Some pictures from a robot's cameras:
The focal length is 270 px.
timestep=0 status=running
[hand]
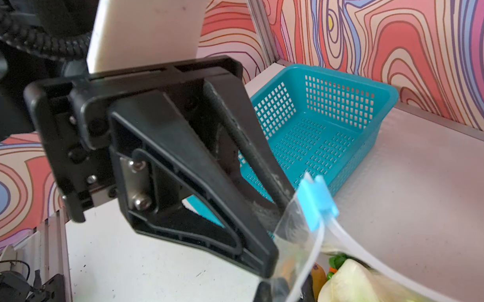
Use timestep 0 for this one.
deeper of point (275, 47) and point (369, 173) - Point (275, 47).
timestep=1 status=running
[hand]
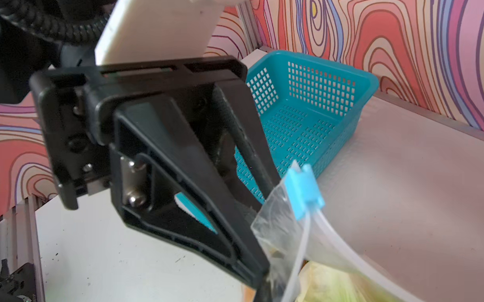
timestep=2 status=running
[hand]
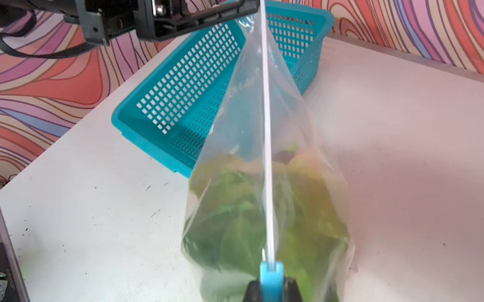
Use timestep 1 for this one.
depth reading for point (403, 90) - 52.1 centimeters.
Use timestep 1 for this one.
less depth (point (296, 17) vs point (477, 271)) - Point (477, 271).
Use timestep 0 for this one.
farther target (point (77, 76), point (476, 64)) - Point (476, 64).
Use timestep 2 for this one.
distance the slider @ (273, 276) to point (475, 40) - 52.5 centimeters.
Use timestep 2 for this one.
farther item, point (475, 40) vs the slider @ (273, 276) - Point (475, 40).
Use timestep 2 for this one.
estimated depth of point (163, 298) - 39.4 centimeters.
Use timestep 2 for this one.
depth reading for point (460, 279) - 27.7 centimeters.
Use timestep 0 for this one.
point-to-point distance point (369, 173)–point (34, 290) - 64.4 centimeters.
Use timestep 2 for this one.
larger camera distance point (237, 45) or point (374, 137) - Point (237, 45).
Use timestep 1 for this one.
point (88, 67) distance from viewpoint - 11.7 centimeters.
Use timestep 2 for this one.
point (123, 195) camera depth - 52.3 centimeters.
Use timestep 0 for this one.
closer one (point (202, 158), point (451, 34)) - Point (202, 158).
